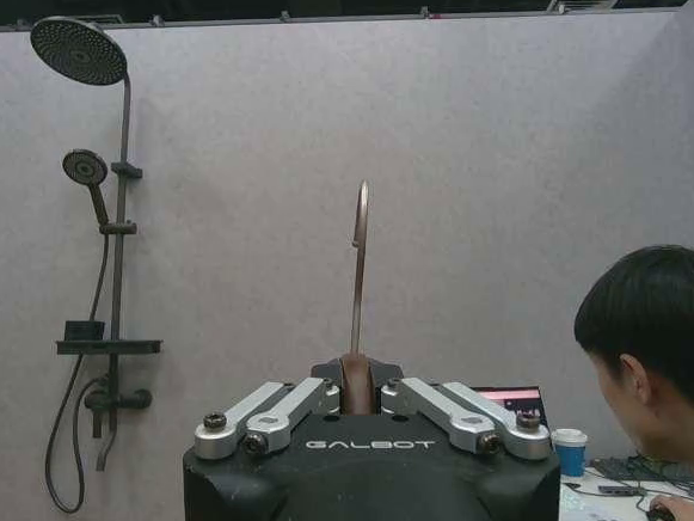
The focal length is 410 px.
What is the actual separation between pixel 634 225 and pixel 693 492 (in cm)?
79.0

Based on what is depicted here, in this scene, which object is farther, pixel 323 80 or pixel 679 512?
pixel 323 80

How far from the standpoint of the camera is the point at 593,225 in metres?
1.41

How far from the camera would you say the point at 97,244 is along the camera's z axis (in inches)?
52.13

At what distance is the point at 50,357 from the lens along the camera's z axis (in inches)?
50.65

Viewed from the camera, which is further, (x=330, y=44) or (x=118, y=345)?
(x=330, y=44)

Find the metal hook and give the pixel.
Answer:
[361, 263]

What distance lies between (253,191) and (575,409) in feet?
4.10

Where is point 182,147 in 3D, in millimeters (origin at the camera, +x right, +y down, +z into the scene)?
(-554, -382, 1365)

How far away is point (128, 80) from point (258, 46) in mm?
445

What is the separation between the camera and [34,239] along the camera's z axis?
1319 mm

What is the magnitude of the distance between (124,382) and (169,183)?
0.65 m

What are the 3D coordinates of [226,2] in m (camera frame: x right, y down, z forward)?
(-1.006, -2.159, 3.337)

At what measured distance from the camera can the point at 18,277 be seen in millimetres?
1307

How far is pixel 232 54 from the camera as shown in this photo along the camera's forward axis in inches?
54.87

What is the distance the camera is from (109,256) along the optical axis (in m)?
1.32

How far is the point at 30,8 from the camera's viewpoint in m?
3.02

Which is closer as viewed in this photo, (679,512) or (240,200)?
(679,512)
